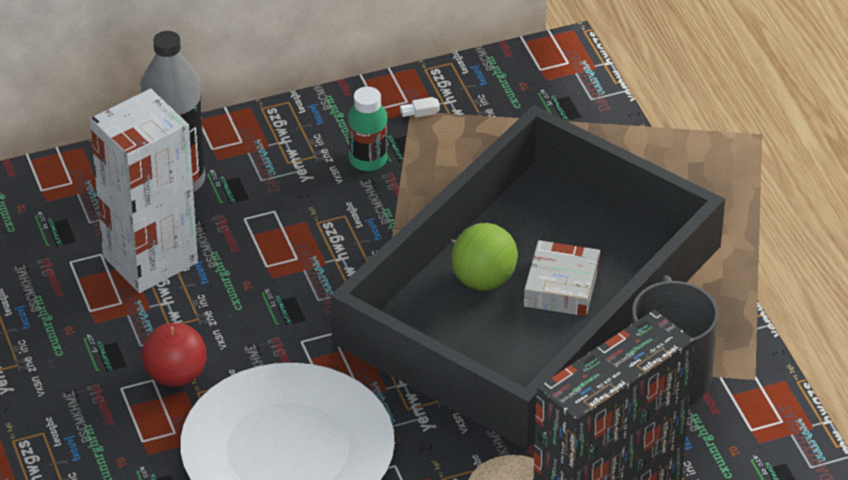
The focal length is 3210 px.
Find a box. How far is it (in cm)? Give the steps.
Pixel: (144, 189)
Edge pixels: (97, 195), (192, 186)
Span in pixels = √((192 − 97)² + (195 − 186)²) = 95 px
Actual span ≈ 10.7 cm
Depth = focal length × actual span / span in pixels = 3210 × 10.7 / 95 = 361.5 cm
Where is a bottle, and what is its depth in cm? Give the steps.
Pixel: (367, 130)
Edge pixels: (349, 128), (386, 128)
Span in pixels = 386 − 349 = 37 px
Actual span ≈ 4.2 cm
Depth = focal length × actual span / span in pixels = 3210 × 4.2 / 37 = 364.4 cm
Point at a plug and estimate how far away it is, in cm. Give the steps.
Pixel: (421, 107)
Edge pixels: (401, 111), (438, 105)
Span in pixels = √((438 − 401)² + (111 − 105)²) = 37 px
Actual span ≈ 4.3 cm
Depth = focal length × actual span / span in pixels = 3210 × 4.3 / 37 = 373.1 cm
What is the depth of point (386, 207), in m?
3.655
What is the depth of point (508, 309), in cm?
353.6
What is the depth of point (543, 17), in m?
4.078
